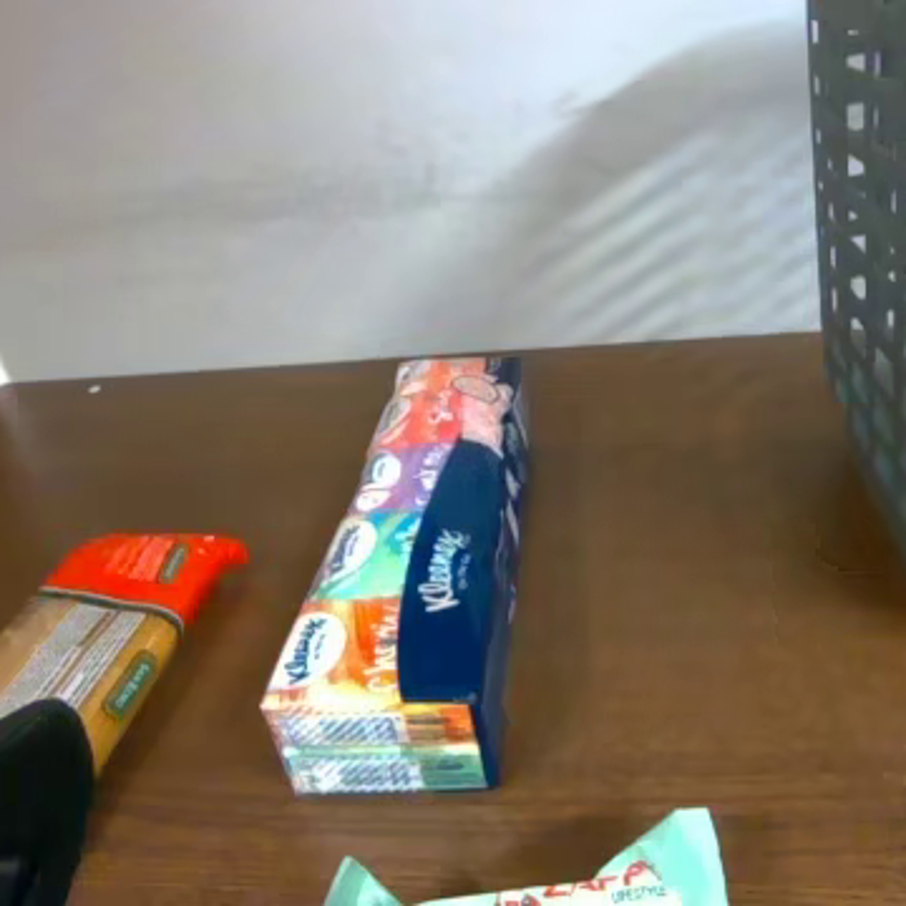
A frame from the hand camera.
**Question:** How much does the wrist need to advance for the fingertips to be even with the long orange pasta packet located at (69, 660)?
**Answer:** The long orange pasta packet located at (69, 660) is 18.5 cm ahead.

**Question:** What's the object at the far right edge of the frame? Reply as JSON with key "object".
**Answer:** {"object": "dark grey woven basket"}

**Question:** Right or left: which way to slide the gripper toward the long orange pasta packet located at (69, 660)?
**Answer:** Easy: left.

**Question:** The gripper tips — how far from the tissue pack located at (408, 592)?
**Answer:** 21.1 cm.

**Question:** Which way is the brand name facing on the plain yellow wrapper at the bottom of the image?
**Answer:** The wrapper at the bottom is mint green with red lettering, not plain yellow.

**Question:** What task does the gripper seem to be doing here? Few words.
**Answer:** Probably picking up or sorting packaged goods

